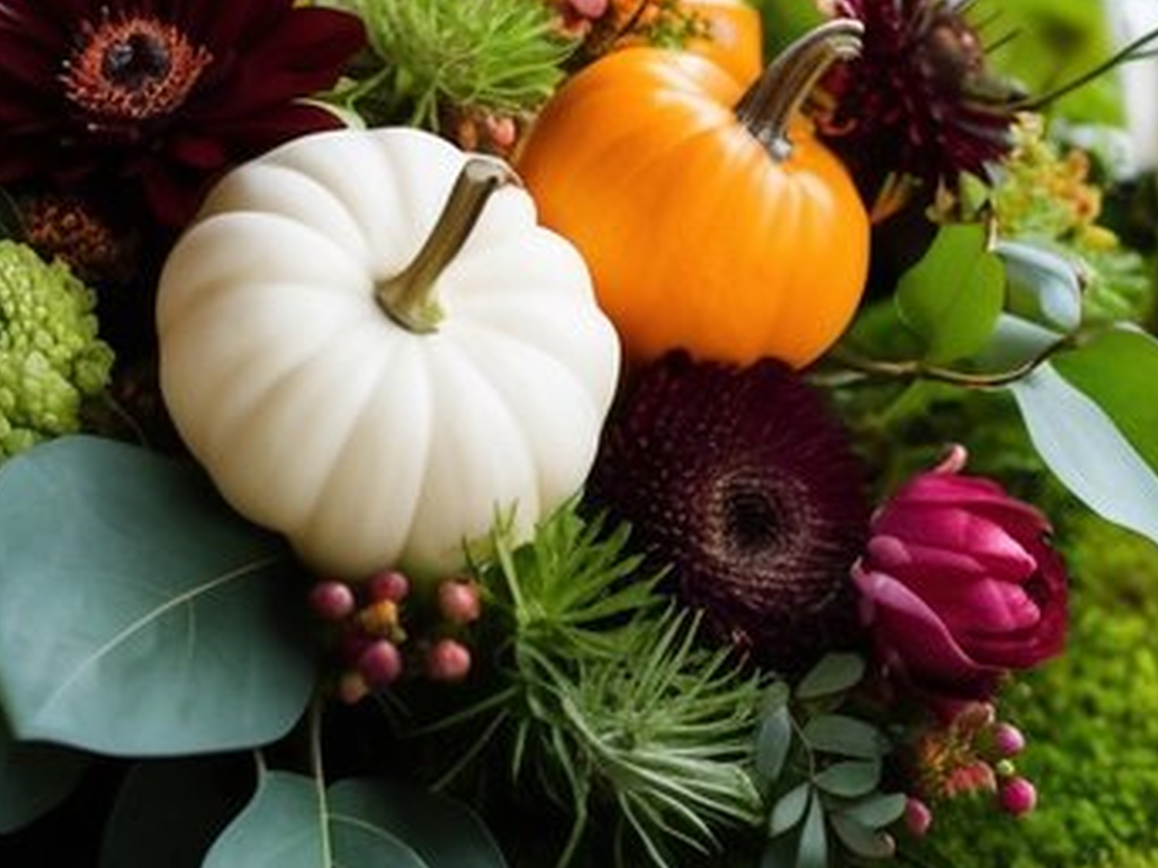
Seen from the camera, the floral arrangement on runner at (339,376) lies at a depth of 1.47 metres.
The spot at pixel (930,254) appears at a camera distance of 1.57 metres.
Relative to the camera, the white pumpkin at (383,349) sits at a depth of 1.47 metres.
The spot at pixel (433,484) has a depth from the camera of 1.47 metres.
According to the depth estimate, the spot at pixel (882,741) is 1.52 metres from the camera.
